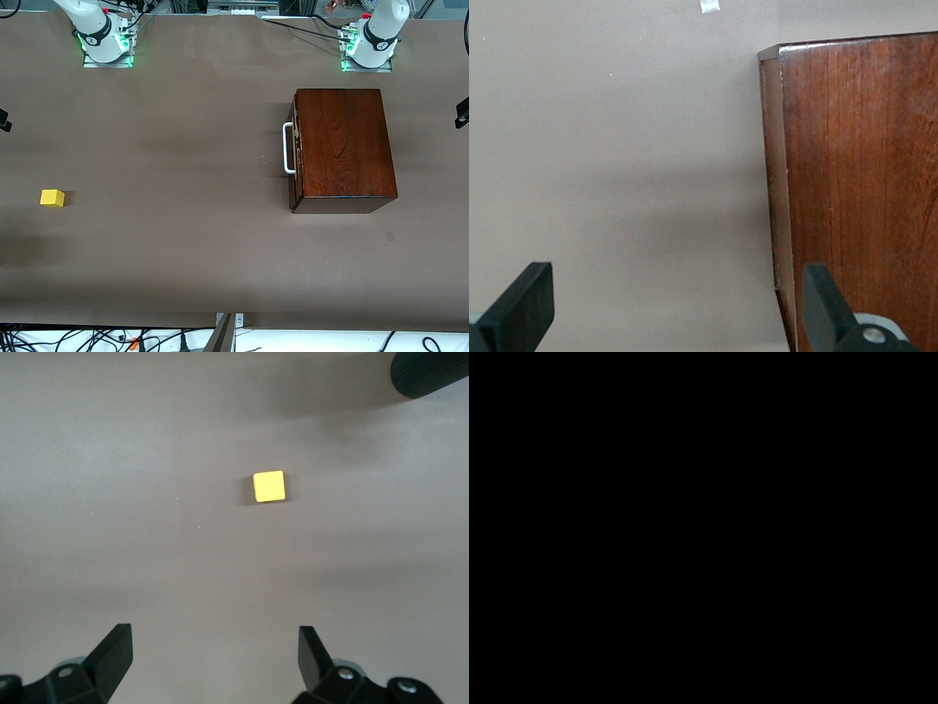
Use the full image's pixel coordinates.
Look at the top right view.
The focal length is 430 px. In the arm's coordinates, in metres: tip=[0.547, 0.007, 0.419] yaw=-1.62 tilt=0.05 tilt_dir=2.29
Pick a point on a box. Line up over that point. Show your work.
Box: at (921, 185)
Spot straight below the gripper: (709, 121)
Gap right in the image ≈ 0.195 m
Gap up in the image ≈ -0.031 m
Image right, in the arm's axes = (cos(yaw), sin(yaw)) = (cos(-1.62), sin(-1.62)) = (-0.049, -0.999)
Image up, in the arm's axes = (-sin(yaw), cos(yaw)) = (0.999, -0.049)
Move = gap right × image right + gap up × image up = 0.195 × (-0.049, -0.999) + (-0.031) × (0.999, -0.049) = (-0.041, -0.193) m
New position = tip + move = (0.547, 0.007) + (-0.041, -0.193) = (0.506, -0.186) m
Distance to move = √((-0.041)² + (-0.193)²) = 0.197 m
Lined up already (within 0.02 m)? 0.197 ≥ 0.02, so no
